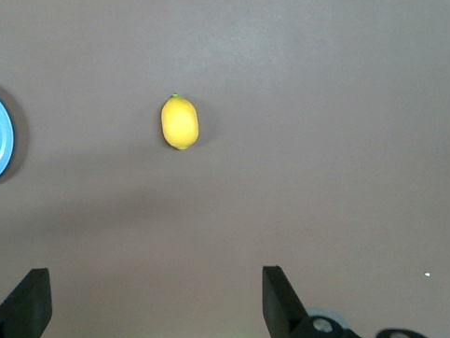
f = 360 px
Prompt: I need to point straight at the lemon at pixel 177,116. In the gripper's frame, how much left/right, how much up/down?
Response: Right: 0.9 centimetres; up: 5.0 centimetres

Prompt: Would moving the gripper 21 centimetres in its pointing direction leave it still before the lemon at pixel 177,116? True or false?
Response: True

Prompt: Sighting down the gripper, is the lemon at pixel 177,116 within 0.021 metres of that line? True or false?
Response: False

